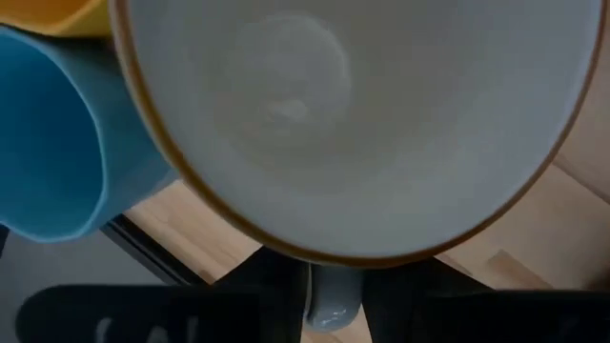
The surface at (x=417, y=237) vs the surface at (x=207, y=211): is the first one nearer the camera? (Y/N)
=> Y
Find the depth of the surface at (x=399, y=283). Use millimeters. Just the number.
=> 67
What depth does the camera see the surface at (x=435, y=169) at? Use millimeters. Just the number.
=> 94
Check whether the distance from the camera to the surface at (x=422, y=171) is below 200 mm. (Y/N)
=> Y
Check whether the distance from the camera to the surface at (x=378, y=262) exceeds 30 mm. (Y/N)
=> Y
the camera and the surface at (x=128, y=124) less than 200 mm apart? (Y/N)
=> Y
